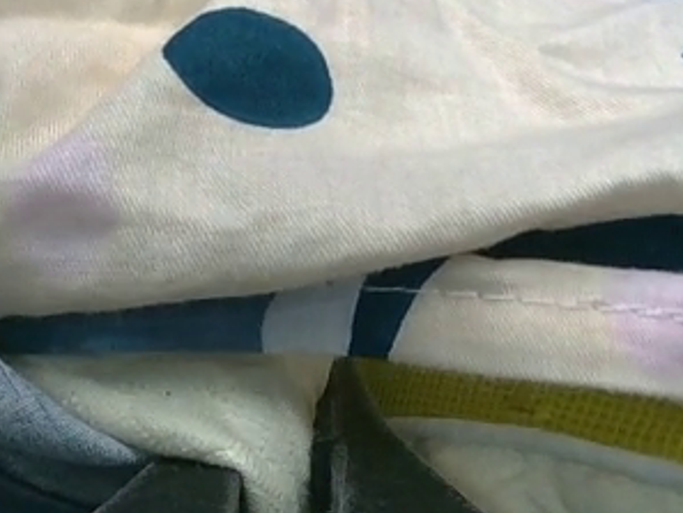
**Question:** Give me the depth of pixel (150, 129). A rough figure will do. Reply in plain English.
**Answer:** Pixel (150, 129) is at a depth of 9 cm.

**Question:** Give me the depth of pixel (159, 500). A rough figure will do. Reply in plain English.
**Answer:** Pixel (159, 500) is at a depth of 8 cm.

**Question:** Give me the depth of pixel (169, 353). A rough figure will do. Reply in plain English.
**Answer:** Pixel (169, 353) is at a depth of 10 cm.

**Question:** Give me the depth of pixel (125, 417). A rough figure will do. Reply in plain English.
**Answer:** Pixel (125, 417) is at a depth of 9 cm.

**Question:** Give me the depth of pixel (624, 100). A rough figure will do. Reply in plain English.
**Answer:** Pixel (624, 100) is at a depth of 11 cm.

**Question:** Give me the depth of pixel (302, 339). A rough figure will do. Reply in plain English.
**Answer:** Pixel (302, 339) is at a depth of 10 cm.

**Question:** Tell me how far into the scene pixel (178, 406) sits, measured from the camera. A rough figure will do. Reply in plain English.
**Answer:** The camera is separated from pixel (178, 406) by 10 cm.

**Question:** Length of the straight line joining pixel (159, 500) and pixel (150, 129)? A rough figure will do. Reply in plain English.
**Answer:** A straight line from pixel (159, 500) to pixel (150, 129) would be 4 cm long.

